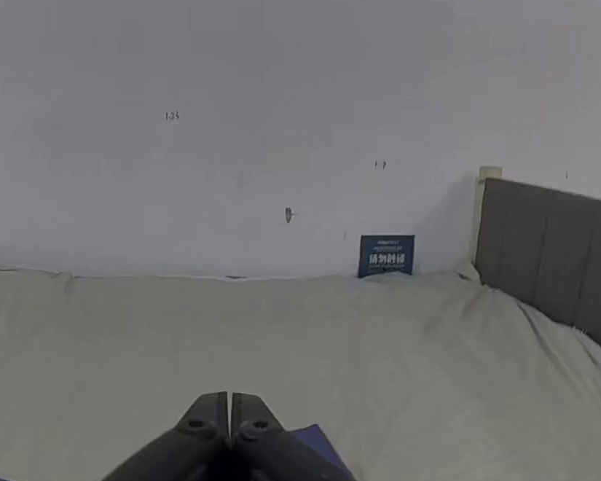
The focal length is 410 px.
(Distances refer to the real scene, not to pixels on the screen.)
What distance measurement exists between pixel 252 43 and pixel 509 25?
0.86m

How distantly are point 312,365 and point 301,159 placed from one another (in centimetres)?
64.9

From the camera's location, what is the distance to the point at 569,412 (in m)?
0.52

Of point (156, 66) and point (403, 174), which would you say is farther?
point (403, 174)

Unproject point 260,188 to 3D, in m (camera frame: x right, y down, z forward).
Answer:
(-0.113, -0.149, 1.172)

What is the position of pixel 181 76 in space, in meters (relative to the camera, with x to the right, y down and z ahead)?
(-0.326, -0.463, 1.067)

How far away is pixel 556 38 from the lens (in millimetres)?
1190

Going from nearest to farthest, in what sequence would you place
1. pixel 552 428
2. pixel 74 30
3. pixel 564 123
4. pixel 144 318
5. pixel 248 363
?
1. pixel 552 428
2. pixel 248 363
3. pixel 144 318
4. pixel 74 30
5. pixel 564 123

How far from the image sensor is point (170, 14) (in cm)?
101.9

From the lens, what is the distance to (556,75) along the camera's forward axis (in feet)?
4.00

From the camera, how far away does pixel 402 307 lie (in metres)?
0.96

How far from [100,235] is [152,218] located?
173mm

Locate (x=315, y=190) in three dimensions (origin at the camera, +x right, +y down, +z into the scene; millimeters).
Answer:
(46, -144, 1196)

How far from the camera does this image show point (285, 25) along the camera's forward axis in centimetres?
107.5

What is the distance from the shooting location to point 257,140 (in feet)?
3.74

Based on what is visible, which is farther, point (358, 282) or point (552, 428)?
point (358, 282)

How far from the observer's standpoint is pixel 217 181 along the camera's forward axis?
3.772 ft

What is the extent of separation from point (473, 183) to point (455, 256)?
240 millimetres

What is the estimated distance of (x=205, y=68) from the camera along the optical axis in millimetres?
1072

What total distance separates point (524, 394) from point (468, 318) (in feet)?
0.98

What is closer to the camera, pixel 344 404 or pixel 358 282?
pixel 344 404

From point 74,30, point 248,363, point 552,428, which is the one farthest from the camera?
point 74,30

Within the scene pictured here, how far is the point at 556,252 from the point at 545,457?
0.51 m
